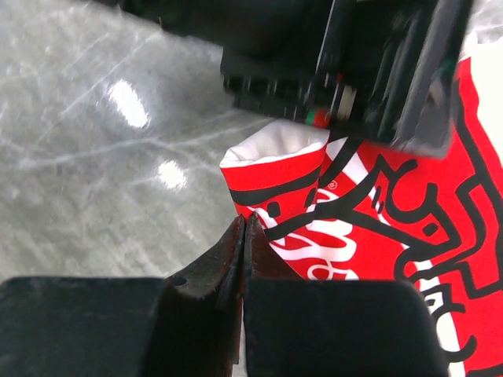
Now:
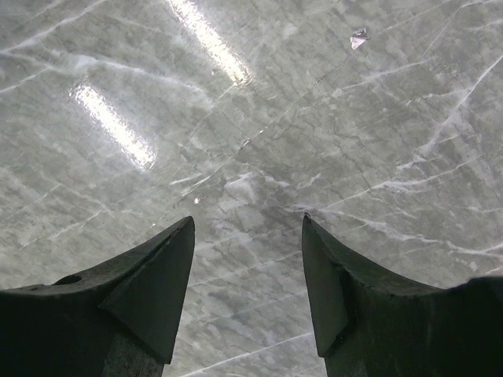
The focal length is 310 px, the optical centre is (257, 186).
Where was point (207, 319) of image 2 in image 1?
out of view
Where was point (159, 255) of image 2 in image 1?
on the gripper
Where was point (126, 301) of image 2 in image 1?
on the gripper
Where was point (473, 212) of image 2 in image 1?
out of view
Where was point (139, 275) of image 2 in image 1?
on the gripper
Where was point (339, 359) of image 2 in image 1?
on the gripper
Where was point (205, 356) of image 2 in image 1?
out of view
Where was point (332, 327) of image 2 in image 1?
on the gripper
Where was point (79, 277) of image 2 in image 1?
on the gripper
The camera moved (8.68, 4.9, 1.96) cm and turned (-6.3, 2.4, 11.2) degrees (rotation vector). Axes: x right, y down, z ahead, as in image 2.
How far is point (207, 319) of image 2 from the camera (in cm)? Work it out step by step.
Same point in image 1: out of view, so can't triangulate
Depth by eye ≈ 25.2 cm
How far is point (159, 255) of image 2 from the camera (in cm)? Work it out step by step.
Same point in image 1: it moves with the camera, so can't triangulate
Depth by eye ≈ 9.9 cm
